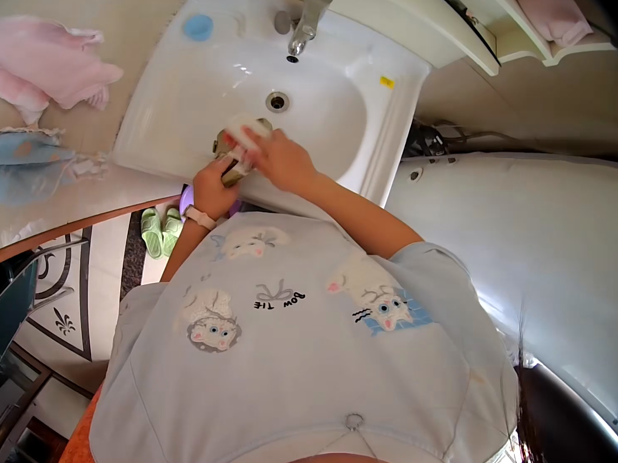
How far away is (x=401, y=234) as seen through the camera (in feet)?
1.110

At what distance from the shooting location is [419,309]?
0.212m

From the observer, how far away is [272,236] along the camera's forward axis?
333 mm

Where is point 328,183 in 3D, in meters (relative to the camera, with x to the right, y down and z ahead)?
(0.029, -0.071, 0.379)

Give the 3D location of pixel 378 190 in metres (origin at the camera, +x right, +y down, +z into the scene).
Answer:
(0.156, -0.091, 0.550)

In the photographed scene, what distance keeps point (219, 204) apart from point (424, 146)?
688 millimetres

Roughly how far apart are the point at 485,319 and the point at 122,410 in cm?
33.5

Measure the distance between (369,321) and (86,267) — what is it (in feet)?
5.751

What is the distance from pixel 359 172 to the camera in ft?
1.846

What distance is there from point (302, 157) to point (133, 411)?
1.257 feet

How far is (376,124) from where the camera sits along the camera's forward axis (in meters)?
0.543

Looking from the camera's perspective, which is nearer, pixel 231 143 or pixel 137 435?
pixel 137 435

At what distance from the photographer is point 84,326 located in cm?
119.6

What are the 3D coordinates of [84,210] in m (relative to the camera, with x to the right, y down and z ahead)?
(-0.477, -0.053, 0.388)

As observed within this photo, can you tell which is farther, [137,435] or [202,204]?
[202,204]

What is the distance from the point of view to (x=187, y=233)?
0.364 m

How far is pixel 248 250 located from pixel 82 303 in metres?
1.777

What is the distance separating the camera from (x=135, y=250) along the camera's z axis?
1204mm

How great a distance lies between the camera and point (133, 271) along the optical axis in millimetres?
1216

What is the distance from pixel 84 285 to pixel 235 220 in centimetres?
159.5
